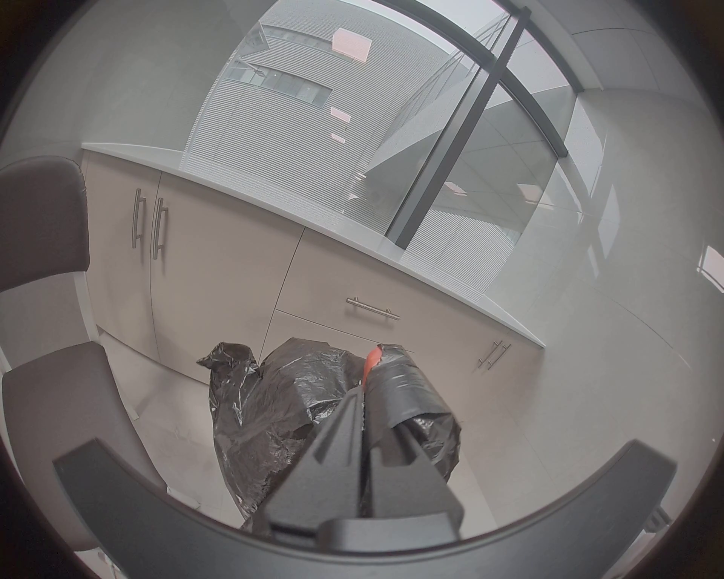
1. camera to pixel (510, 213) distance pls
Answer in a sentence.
The depth is 106.0 centimetres.
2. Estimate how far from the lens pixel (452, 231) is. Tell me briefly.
Close to 107.3 centimetres.
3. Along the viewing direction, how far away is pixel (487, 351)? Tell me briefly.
Around 68.5 centimetres.
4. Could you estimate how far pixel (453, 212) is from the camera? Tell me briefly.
Maybe 103.3 centimetres.
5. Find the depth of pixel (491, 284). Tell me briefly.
Estimated at 123.1 centimetres.
